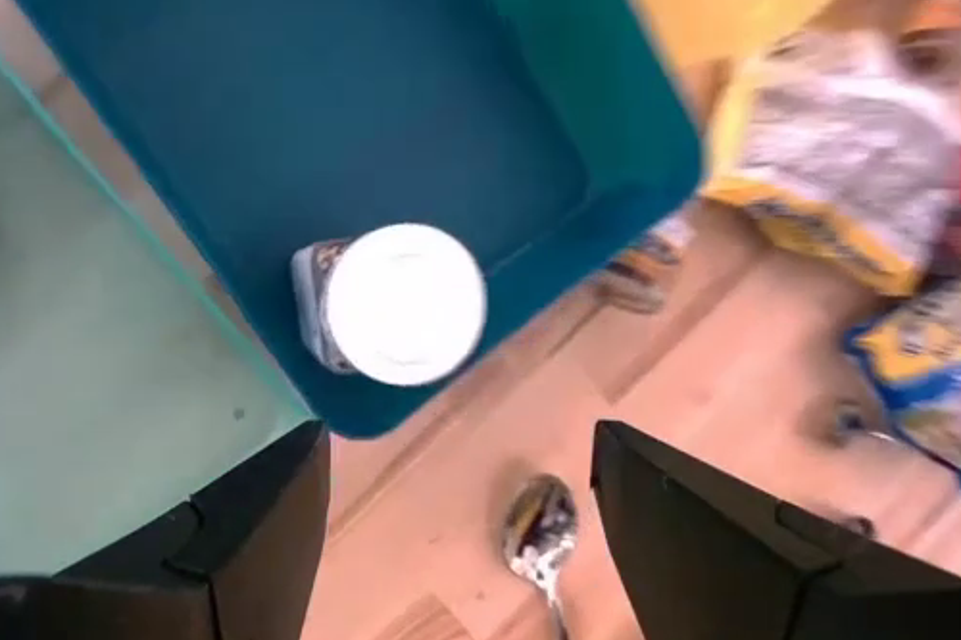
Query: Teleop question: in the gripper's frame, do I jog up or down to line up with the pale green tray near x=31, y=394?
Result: Move the gripper down.
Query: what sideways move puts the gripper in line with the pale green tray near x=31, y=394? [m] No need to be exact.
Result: Close to 0.16 m left.
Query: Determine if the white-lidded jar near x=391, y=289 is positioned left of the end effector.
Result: Yes.
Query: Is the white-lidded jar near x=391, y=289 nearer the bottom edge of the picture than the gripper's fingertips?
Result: No.
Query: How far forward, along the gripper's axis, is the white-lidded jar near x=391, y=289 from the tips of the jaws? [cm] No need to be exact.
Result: Roughly 7 cm ahead of the tips.
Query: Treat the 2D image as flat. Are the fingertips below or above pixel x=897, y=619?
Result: The fingertips appear above pixel x=897, y=619 in the 2D image.
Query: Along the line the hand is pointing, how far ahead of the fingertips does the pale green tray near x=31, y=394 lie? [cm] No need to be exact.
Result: 13 cm ahead.
